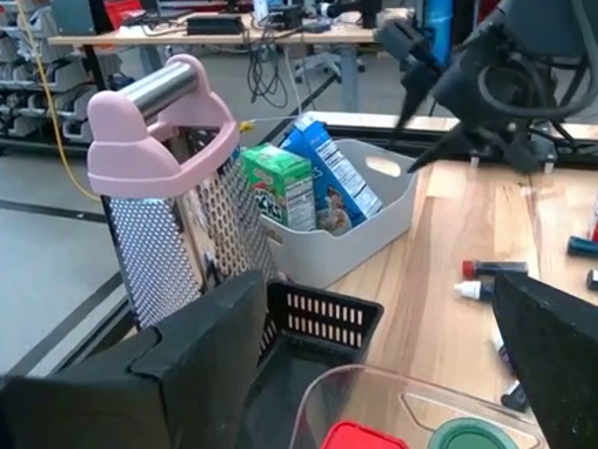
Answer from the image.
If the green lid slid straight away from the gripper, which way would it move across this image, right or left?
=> right
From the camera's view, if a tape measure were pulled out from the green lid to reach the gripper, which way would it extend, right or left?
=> left
